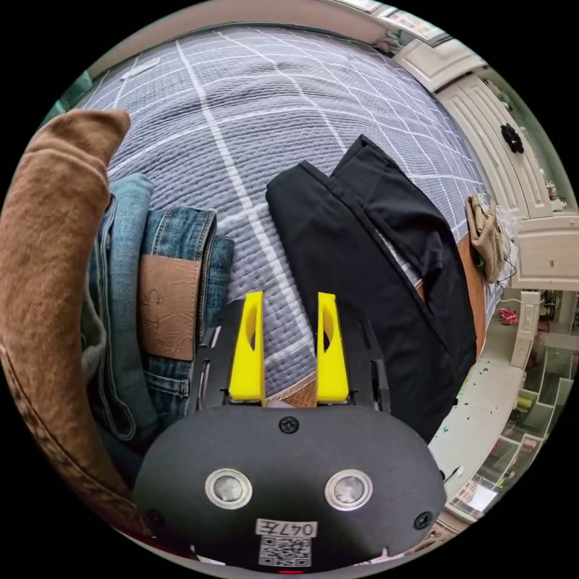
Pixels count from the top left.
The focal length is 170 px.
Question: In this picture, how far from the camera is the spot at pixel <194, 230>? Answer in cm. Digits only.
Answer: 27.5

Question: Camera-wise, the spot at pixel <374, 183> or the spot at pixel <187, 322>, which is closer?
Answer: spot at pixel <187, 322>

Question: How far is the spot at pixel <249, 200> from where the picture was taken? Answer in cm. Digits only.
Answer: 36.3

Question: Straight-line distance, the spot at pixel <330, 249> to the spot at pixel <194, 230>? Answer in cm. Digits only.
Answer: 31.1

Question: From the camera, how far is the spot at pixel <163, 262>? Answer in cm. Digits only.
Answer: 25.0

Question: Based on this photo, what's the distance between the spot at pixel <278, 320> and the spot at pixel <163, 262>? Answer in cm. Digits only.
Answer: 26.7

Question: Depth reading at the spot at pixel <278, 320>? Answer in cm. Digits only.
Answer: 38.3

Question: I'm wondering how far the spot at pixel <249, 200> is from the spot at pixel <374, 183>. Answer in cm. Digits only.
Answer: 42.0

